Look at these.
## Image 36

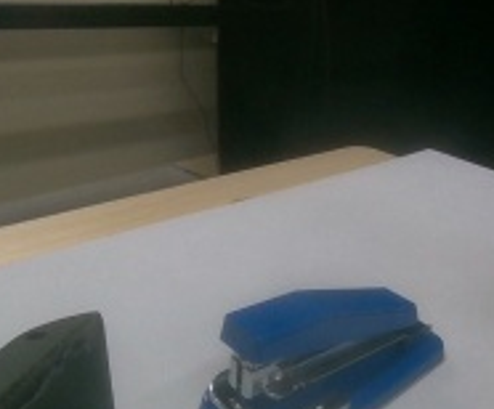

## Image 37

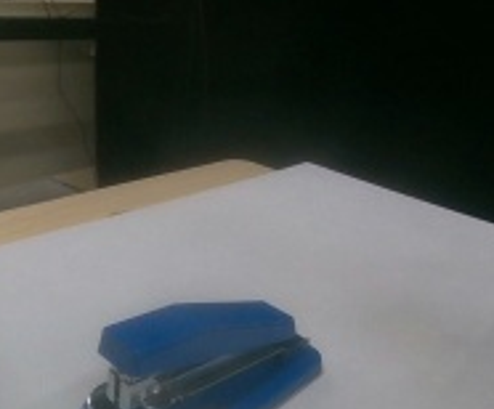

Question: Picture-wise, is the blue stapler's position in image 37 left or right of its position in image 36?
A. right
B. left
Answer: B. left

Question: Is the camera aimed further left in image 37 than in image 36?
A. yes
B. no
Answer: B. no

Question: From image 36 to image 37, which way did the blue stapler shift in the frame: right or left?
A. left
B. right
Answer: A. left

